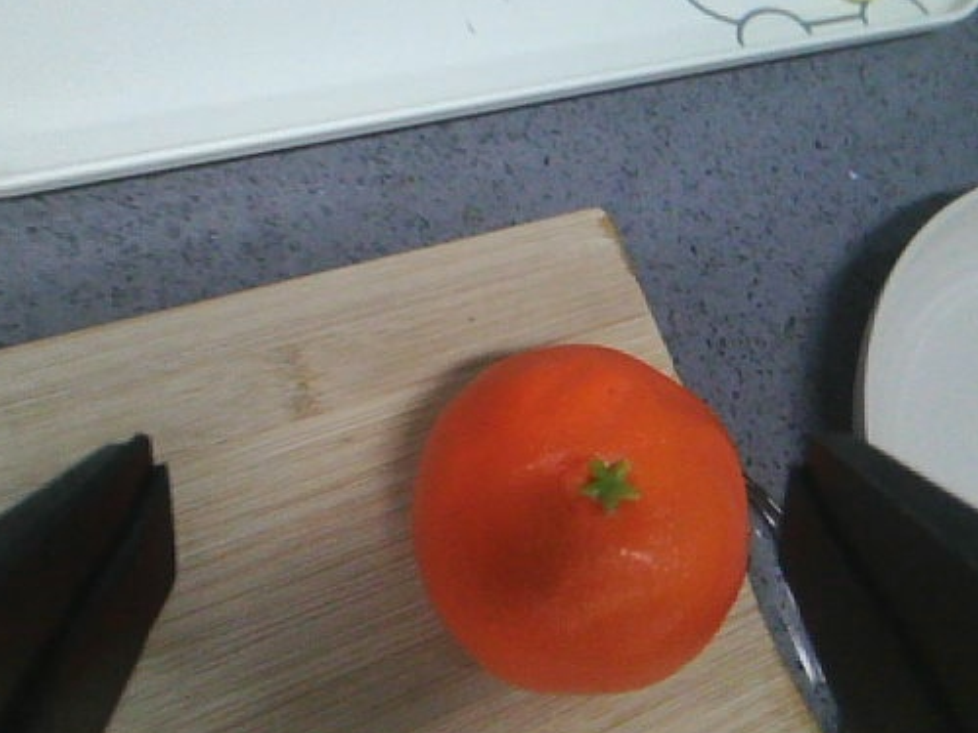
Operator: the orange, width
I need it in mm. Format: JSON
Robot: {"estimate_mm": 66}
